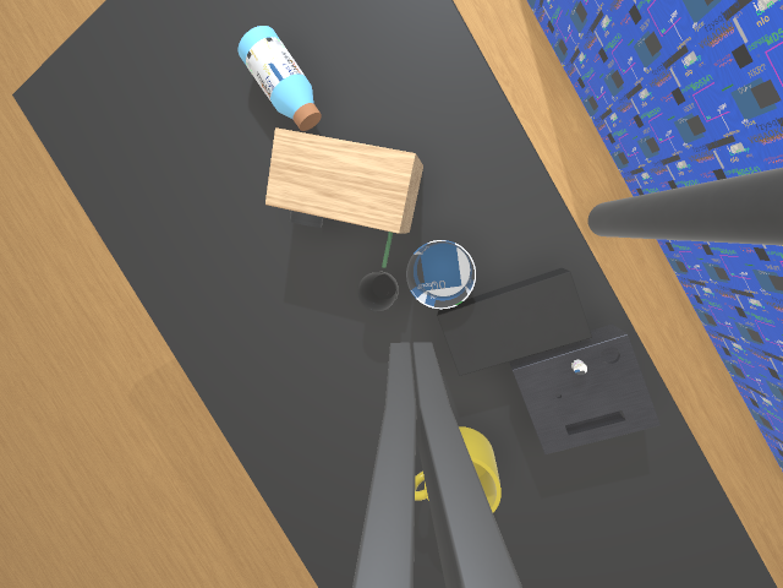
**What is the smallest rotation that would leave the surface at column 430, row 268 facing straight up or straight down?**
0°

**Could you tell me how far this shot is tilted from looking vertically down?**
14°

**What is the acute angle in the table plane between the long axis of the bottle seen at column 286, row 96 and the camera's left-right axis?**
55°

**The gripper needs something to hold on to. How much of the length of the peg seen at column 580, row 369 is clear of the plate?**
11 mm

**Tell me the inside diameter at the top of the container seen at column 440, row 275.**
72 mm

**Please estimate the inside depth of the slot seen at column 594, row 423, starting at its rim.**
15 mm

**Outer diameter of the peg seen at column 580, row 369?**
13 mm

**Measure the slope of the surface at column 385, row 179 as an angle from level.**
0°

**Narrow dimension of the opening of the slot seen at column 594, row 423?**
12 mm

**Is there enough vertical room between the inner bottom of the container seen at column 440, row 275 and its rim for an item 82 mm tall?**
nope

